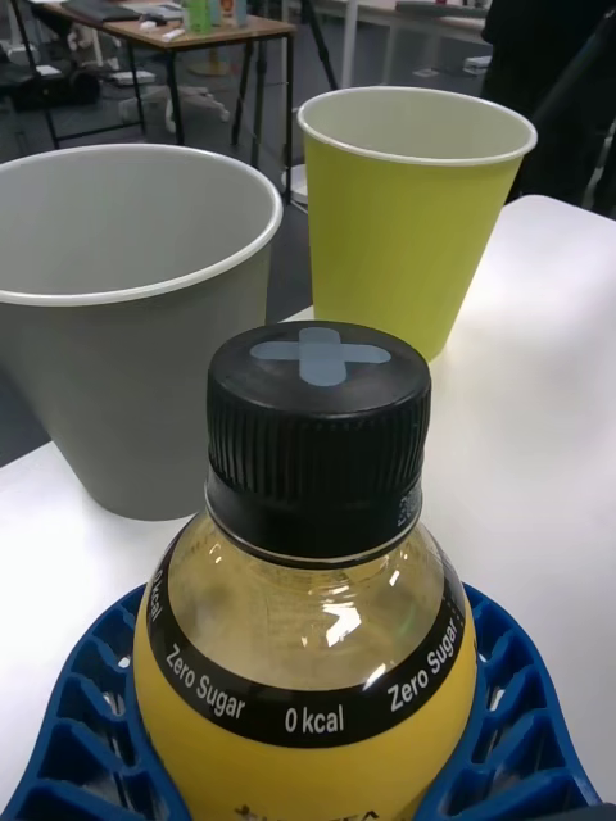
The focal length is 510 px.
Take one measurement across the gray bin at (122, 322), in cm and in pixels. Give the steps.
Real size ≈ 28.5 cm
Opposite edges: (141, 145), (141, 518)
Size in pixels = 518 − 145 = 373 px
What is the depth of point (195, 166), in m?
0.370
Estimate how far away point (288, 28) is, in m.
1.956
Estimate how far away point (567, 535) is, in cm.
41.8
